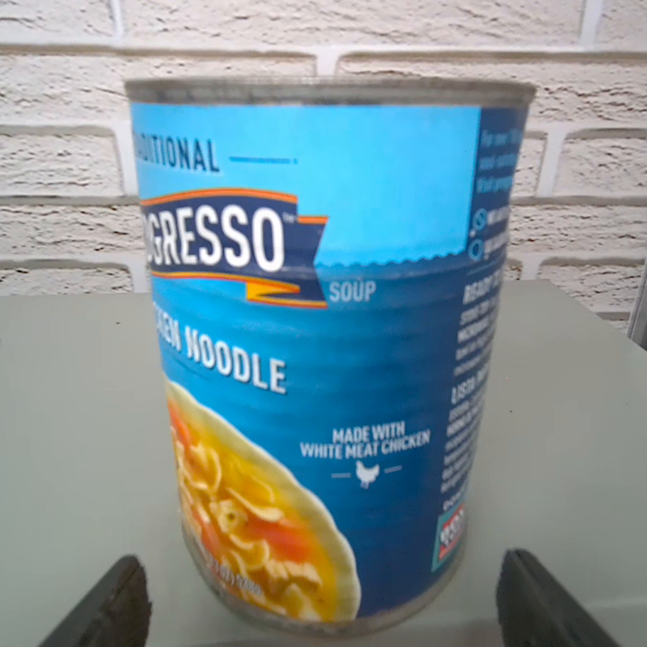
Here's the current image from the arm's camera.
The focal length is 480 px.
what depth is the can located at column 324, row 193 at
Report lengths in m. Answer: 0.075 metres.
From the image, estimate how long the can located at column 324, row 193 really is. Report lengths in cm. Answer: 10.8 centimetres.
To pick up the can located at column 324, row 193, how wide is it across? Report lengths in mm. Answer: 67 millimetres.
